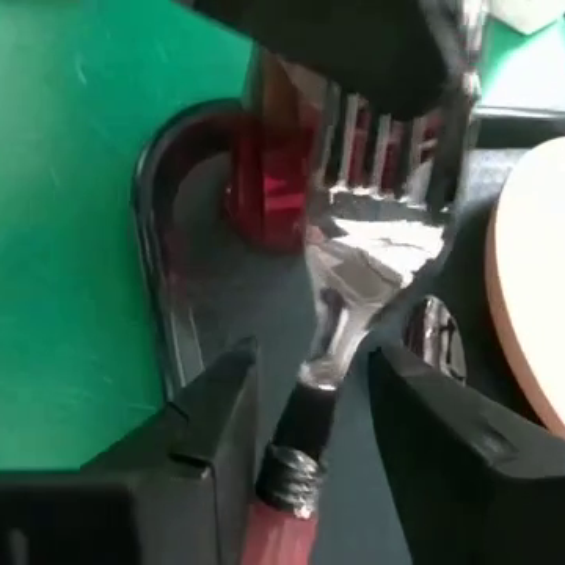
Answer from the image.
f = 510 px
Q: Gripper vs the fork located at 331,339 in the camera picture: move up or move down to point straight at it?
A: up
